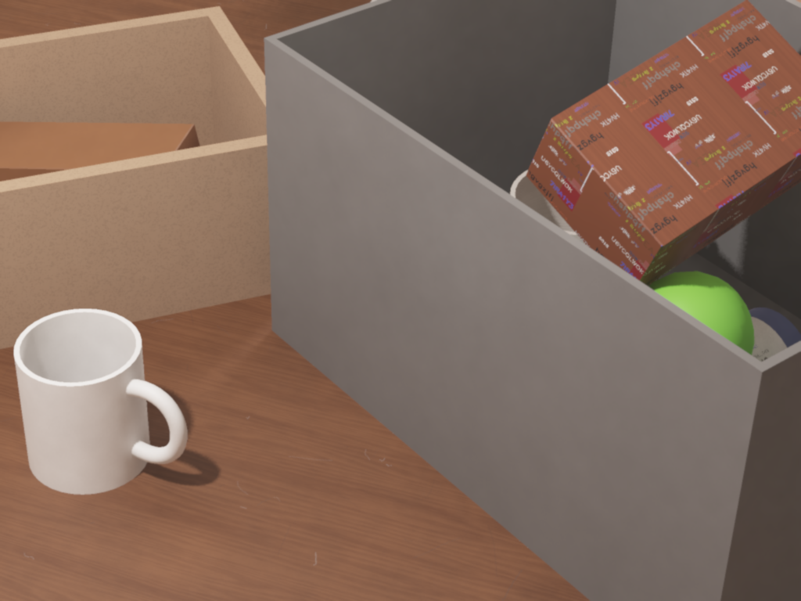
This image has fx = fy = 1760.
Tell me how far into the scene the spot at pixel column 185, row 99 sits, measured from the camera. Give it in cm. 132.7 cm
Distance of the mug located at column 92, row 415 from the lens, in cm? 101.8 cm
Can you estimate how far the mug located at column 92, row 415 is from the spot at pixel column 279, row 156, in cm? 20.1 cm
